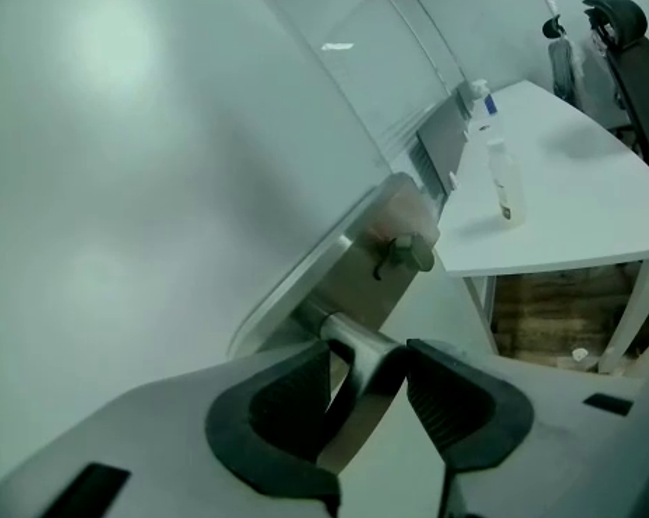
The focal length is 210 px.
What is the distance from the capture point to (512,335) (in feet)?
2.448

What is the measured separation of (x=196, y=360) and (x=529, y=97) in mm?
1770

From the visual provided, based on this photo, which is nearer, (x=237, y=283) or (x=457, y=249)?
(x=237, y=283)

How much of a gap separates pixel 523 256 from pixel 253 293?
0.462 meters

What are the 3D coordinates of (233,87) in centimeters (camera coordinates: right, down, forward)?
(-11.3, -18.9, 19.5)

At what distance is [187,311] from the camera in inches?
7.22

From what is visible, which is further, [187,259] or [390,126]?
[390,126]

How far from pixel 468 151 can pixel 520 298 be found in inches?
31.85

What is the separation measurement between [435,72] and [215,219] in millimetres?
1227

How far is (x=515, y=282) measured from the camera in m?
0.883

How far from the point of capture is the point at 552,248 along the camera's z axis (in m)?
0.258

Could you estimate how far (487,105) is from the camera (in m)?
0.801

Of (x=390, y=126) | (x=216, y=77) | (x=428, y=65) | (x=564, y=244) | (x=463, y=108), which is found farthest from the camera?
(x=463, y=108)

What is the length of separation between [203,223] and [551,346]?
1.239 metres

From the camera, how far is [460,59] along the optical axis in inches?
45.39

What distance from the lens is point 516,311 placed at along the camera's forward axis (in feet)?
2.603

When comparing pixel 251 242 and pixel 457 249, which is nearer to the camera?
pixel 251 242

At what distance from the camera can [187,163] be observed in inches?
7.13

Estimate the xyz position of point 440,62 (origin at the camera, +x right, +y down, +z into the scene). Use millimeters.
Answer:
(639, -1180, 822)

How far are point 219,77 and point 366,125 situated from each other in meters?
0.274

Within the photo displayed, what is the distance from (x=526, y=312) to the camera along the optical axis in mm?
751

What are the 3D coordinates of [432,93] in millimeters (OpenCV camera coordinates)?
(416, -685, 638)

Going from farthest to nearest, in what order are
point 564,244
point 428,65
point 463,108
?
point 463,108 → point 428,65 → point 564,244
